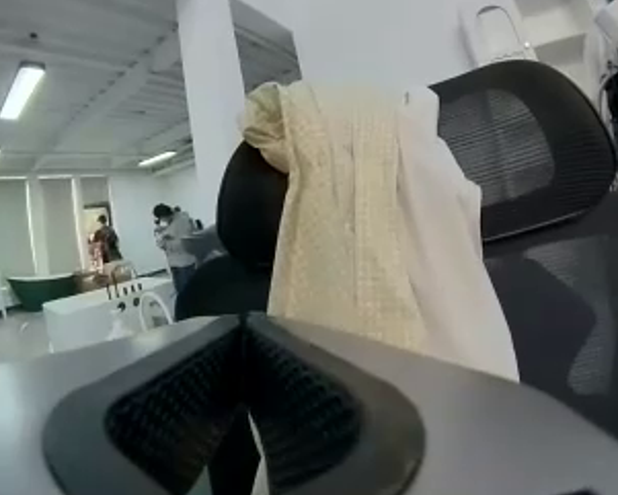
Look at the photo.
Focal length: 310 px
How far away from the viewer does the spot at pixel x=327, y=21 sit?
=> 1.844 m.
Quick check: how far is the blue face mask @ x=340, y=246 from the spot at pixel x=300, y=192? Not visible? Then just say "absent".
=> absent
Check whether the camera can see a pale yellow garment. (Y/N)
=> Y.
